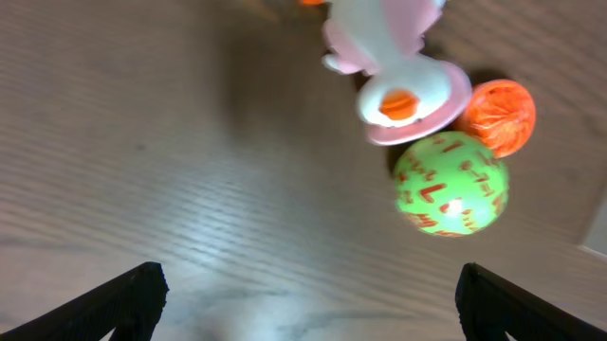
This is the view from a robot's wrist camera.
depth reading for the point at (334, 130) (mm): 214
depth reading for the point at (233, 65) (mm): 198
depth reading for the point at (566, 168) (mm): 243
